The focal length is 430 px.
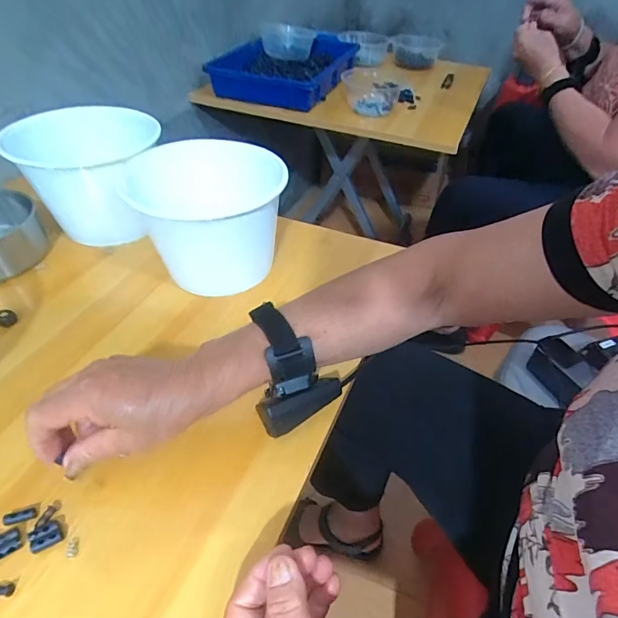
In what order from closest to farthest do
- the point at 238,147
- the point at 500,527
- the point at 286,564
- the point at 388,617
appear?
the point at 286,564
the point at 500,527
the point at 238,147
the point at 388,617

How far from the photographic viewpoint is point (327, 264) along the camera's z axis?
52.0cm

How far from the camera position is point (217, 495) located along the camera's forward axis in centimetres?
32.6

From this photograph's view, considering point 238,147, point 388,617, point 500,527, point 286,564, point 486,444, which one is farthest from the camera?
point 388,617

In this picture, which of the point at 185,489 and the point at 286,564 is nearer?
the point at 286,564

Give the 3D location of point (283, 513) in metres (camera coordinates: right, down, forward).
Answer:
(-0.018, 0.152, 0.308)

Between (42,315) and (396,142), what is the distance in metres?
0.627

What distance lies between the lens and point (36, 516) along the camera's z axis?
31.3cm

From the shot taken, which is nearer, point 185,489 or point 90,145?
point 185,489

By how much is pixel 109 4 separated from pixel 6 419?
64.9 centimetres

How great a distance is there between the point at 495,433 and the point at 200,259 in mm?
364

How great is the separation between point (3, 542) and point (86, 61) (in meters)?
0.663

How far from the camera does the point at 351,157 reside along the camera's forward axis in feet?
3.278

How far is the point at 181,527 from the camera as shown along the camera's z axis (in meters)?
0.309

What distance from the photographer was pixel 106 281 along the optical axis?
0.507m

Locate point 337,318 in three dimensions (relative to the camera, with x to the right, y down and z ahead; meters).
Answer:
(0.023, 0.008, 0.318)

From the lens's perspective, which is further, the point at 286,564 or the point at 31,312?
the point at 31,312

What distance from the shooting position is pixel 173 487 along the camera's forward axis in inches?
12.96

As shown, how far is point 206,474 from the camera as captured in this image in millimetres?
338

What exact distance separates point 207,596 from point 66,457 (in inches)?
5.38

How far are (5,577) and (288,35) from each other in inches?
36.79

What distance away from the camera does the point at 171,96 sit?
87.6 cm

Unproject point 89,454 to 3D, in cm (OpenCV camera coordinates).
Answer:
(-14.9, 10.1, 30.4)
